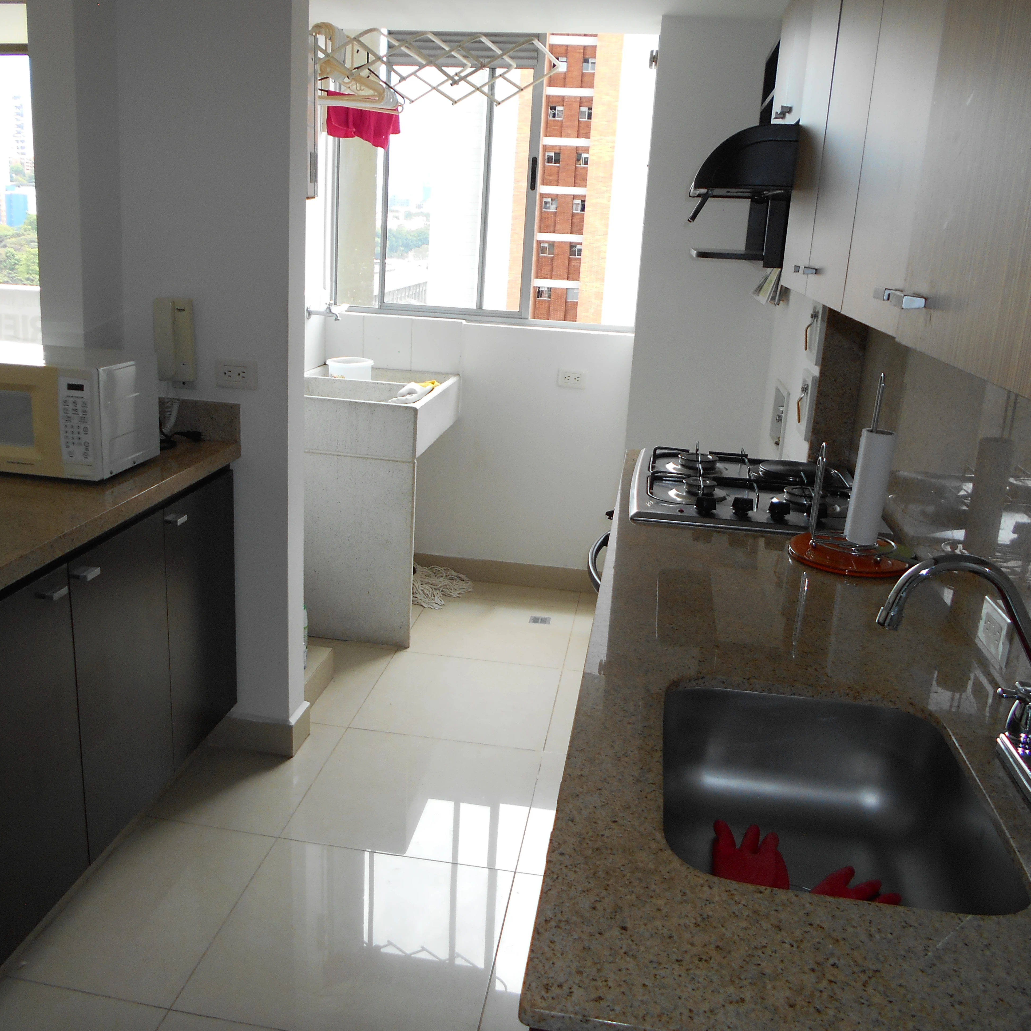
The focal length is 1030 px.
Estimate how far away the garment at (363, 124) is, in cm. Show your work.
Endpoints: (326, 122), (400, 129)
True span ~ 27.6 cm
Span in pixels = sqrt((400 - 326)**2 + (129 - 122)**2) = 74 px
Distance from the camera = focal length * true span / span in pixels = 1030 * 27.6 / 74 = 384.2 cm
